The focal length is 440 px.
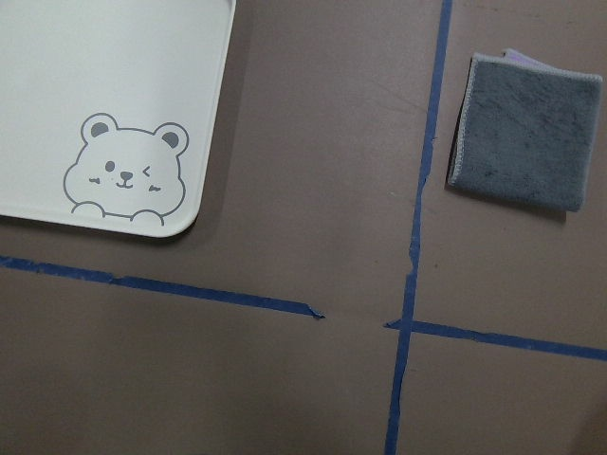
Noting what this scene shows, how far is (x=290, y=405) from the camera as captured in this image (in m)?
0.38

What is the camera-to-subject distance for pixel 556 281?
403 mm

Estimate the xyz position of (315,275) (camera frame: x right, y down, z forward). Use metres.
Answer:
(0.010, 0.045, 0.400)

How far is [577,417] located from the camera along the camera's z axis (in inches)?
15.15

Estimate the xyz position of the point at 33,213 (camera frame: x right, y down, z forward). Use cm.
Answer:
(-24.8, -1.1, 40.0)

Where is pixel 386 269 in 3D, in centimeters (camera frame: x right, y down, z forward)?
(7.5, 4.0, 40.2)

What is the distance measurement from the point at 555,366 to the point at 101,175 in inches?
17.66

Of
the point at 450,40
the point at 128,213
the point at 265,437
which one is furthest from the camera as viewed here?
the point at 450,40

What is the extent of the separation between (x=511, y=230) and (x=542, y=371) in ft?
0.42

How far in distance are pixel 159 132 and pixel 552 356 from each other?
0.42 meters

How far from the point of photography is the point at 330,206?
1.344 ft

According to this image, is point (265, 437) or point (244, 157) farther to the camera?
point (244, 157)

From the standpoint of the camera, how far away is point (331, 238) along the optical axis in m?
0.41

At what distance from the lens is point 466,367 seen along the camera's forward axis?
0.39 meters

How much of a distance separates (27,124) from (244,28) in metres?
0.23

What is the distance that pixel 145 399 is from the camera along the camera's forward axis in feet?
1.25

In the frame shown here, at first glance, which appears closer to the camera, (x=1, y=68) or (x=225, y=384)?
(x=225, y=384)

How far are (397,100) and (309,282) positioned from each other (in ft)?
0.65

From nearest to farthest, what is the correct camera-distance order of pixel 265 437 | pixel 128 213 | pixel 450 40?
pixel 265 437
pixel 128 213
pixel 450 40

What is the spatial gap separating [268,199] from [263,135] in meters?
0.06

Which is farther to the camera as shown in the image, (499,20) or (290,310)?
(499,20)

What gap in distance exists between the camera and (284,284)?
0.40 m

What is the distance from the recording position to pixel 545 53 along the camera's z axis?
436mm
